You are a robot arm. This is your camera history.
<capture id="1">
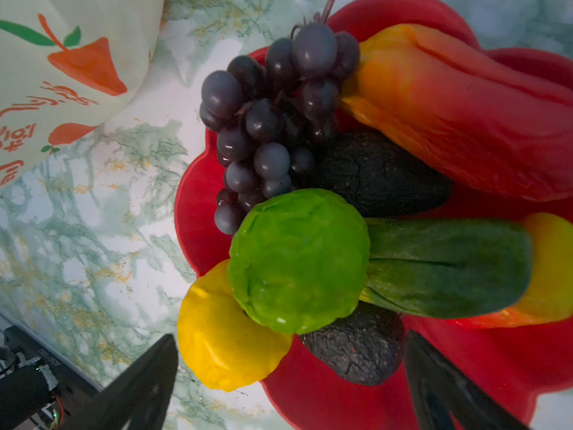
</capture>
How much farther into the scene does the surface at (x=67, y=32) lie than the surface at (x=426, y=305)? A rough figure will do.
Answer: 1 inch
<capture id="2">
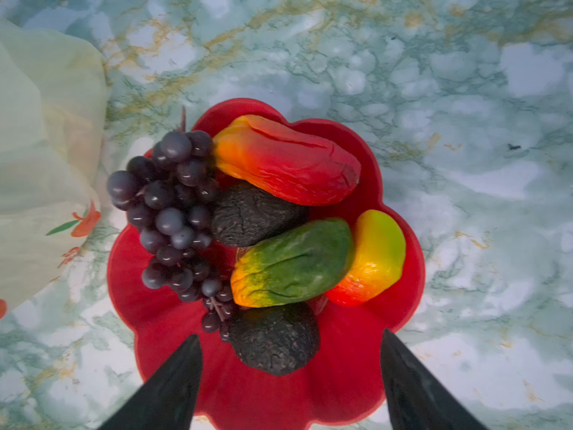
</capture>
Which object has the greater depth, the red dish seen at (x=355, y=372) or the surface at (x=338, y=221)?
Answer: The red dish seen at (x=355, y=372)
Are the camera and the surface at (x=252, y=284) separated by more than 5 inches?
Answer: Yes
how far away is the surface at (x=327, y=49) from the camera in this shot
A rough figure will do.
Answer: 9 inches
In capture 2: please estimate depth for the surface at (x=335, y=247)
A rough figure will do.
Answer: 6 inches
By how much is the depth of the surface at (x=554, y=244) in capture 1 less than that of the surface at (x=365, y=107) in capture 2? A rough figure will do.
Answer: 5 inches
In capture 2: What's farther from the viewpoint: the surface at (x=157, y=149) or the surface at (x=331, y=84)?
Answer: The surface at (x=331, y=84)
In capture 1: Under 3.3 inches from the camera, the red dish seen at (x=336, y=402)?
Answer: No
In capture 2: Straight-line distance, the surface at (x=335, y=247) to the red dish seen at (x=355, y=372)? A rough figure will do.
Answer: 4 inches
